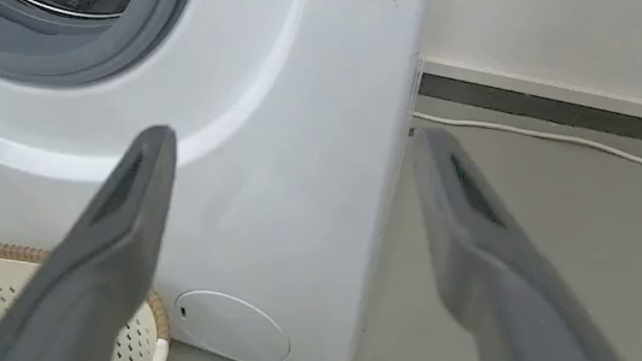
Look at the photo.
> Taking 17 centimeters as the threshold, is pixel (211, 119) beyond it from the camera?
yes
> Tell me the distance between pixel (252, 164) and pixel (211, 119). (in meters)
0.043 meters
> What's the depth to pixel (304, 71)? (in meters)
0.332 meters
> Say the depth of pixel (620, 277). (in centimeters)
74.7 centimeters
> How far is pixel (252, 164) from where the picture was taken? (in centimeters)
39.5 centimeters
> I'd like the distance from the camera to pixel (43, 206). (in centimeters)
50.5 centimeters
